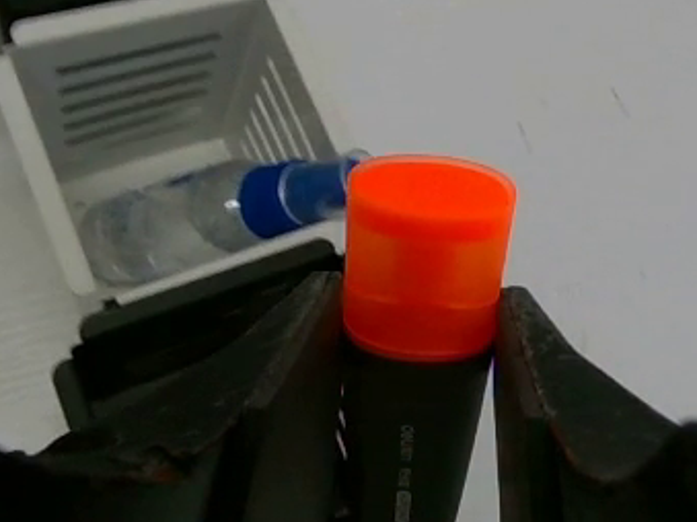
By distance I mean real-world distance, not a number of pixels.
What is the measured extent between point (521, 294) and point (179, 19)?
15.3cm

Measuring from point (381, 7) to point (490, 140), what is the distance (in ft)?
0.274

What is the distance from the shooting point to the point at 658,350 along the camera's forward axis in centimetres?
36.6

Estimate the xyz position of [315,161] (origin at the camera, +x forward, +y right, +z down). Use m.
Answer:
(0.231, -0.009, -0.028)

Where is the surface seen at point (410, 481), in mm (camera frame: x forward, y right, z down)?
(151, 12, 40)

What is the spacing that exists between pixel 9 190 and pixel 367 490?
0.718 feet

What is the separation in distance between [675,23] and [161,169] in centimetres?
29.5

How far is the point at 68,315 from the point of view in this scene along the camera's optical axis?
12.16 inches

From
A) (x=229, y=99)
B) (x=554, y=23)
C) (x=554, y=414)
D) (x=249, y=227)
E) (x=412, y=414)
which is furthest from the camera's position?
(x=554, y=23)

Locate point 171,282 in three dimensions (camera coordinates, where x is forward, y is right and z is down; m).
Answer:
(0.215, -0.045, 0.005)

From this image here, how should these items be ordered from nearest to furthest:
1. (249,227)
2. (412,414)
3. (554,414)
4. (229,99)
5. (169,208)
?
(554,414) < (412,414) < (249,227) < (169,208) < (229,99)

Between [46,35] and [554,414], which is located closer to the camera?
[554,414]

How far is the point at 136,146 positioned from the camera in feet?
1.041

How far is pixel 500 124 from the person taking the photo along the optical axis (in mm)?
382

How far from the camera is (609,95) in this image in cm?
40.5

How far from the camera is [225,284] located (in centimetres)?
21.8

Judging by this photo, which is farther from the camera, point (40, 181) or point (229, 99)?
point (229, 99)

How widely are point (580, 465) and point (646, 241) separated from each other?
1.128ft

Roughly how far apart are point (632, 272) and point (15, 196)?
267 mm

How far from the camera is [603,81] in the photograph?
407 millimetres

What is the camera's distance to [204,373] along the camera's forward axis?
102mm

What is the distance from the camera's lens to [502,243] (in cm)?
12.9
